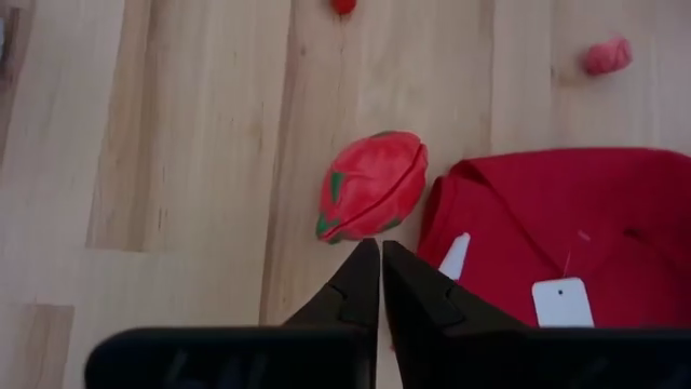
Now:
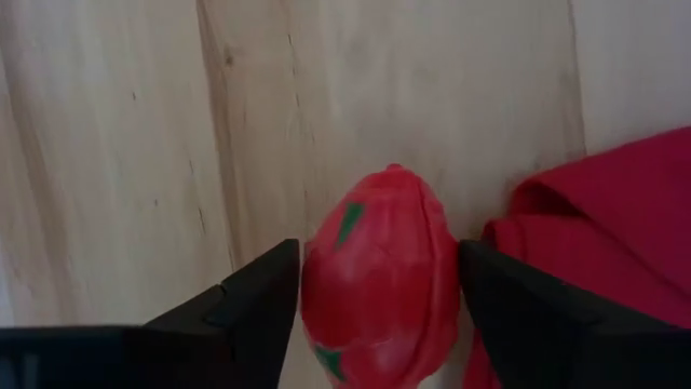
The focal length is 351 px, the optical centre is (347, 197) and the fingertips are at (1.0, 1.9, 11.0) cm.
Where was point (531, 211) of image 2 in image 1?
[463, 176]
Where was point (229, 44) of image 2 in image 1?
[305, 44]
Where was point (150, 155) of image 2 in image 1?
[236, 91]
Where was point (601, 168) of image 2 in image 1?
[501, 163]
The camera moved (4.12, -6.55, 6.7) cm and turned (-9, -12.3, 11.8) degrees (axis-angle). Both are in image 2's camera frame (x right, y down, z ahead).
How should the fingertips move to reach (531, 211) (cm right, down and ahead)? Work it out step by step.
In image 1: (463, 176)
Lens distortion: small
Corrected for the turn = (463, 176) rotated by (9, 12.3, -11.8) degrees = (545, 80)
Parallax in y = 80 - 211 = -131 px
Pixels from centre = 80 - 197 = -117 px
Depth = (focal length × move down - pixels from centre × move ahead) / parallax = (351 × (-6.55) - (-117) × 6.7) / (-131) = (-2299.05 - (-783.9)) / (-131) = -1515.15 / (-131) = 11.6 cm
Right of the camera = (x - centre x) × depth / focal length = (531 - 347) × 11.6 / 351 = 6.1 cm
Down from the camera = (y - centre y) × depth / focal length = (211 - 197) × 11.6 / 351 = 0.5 cm
From the fingertips = (right, down, depth) - fingertips = (6.1, 0.5, 11.6) - (1.0, 1.9, 11.0) = (5.1, -1.4, 0.6) cm
Is that point where the fingertips would close? no
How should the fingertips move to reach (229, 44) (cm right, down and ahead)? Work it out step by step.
In image 1: (305, 44)
Lens distortion: small
Corrected for the turn = (305, 44) rotated by (9, 12.3, -11.8) degrees = (341, -19)
Parallax in x = 341 - 229 = 112 px
Pixels from centre = 341 - 347 = -6 px
Depth = (focal length × move right - pixels from centre × move ahead) / parallax = (351 × 4.12 - (-6) × 6.7) / 112 = (1446.12 - (-40.2)) / 112 = 1486.32 / 112 = 13.3 cm
Right of the camera = (x - centre x) × depth / focal length = (229 - 347) × 13.3 / 351 = -4.5 cm
Down from the camera = (y - centre y) × depth / focal length = (44 - 197) × 13.3 / 351 = -5.8 cm
From the fingertips = (right, down, depth) - fingertips = (-4.5, -5.8, 13.3) - (1.0, 1.9, 11.0) = (-5.5, -7.7, 2.3) cm
Is that point where the fingertips would close? no
